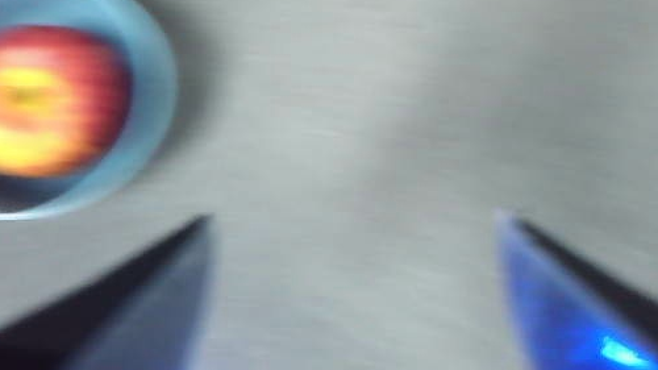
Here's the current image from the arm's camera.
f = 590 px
The left-right offset of the apple at 29,98 with respect to the end effector is 15.0 cm to the left.
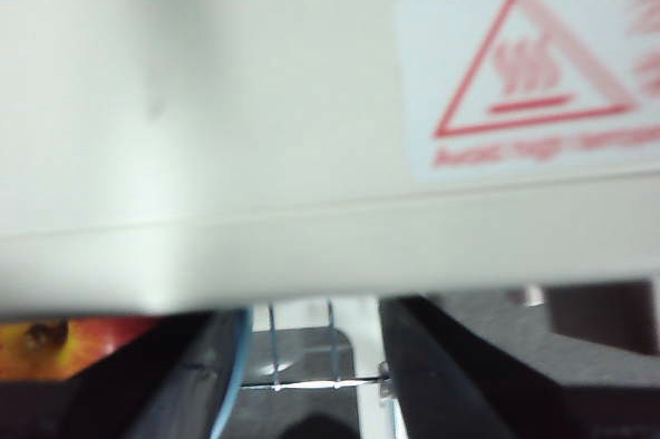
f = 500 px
The left-right offset of the apple at 13,348 with respect to the end effector is 7.9 cm to the left.
